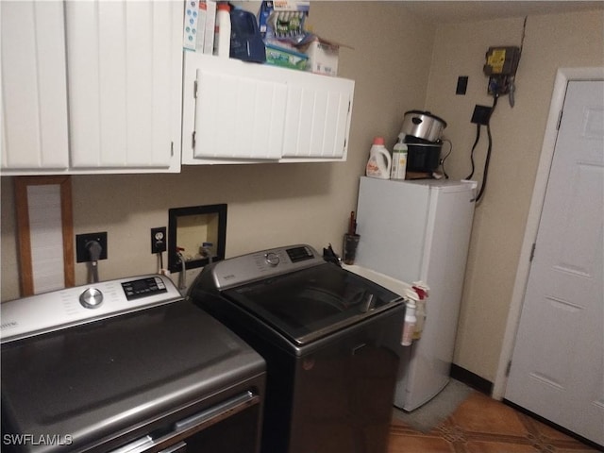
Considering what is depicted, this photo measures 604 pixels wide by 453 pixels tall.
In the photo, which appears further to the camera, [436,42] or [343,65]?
[436,42]

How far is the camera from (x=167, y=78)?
128 centimetres

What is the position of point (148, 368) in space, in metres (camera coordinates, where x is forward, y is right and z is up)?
(1.17, -0.42, -0.39)

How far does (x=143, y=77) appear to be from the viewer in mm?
1231

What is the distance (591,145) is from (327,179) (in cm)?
137

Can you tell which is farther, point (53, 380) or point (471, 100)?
point (471, 100)

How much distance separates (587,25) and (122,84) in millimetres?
2296

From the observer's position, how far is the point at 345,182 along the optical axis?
8.03ft

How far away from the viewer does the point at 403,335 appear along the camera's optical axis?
209 cm

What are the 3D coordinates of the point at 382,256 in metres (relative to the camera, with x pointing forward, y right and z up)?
(2.42, 0.46, -0.17)

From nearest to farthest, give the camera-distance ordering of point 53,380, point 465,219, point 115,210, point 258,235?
point 53,380
point 115,210
point 258,235
point 465,219

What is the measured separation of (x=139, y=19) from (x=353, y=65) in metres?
1.37

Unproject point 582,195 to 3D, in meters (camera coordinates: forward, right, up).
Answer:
(2.27, 1.49, 0.16)

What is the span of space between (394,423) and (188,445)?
1.59m

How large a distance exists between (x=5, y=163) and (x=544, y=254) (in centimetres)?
255

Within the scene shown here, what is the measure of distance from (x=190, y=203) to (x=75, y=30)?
0.82 meters

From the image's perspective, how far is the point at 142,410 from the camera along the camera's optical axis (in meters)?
1.04

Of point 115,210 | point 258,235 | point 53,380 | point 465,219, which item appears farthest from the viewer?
point 465,219

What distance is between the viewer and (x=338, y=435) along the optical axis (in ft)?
5.46

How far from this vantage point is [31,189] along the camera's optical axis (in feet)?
4.47

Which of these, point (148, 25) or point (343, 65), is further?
point (343, 65)

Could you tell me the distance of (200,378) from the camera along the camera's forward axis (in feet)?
3.84

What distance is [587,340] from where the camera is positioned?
2.33 metres
